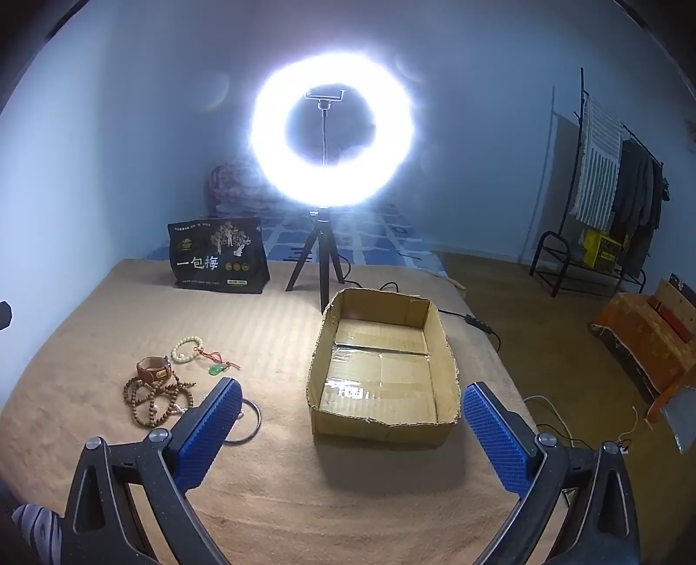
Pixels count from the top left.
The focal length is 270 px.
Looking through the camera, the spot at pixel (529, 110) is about 1.24 m away.
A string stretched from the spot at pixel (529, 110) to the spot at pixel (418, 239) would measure 1.57 m.
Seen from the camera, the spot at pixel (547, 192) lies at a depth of 1.57 m.
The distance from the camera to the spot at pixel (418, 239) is 1.03 m.
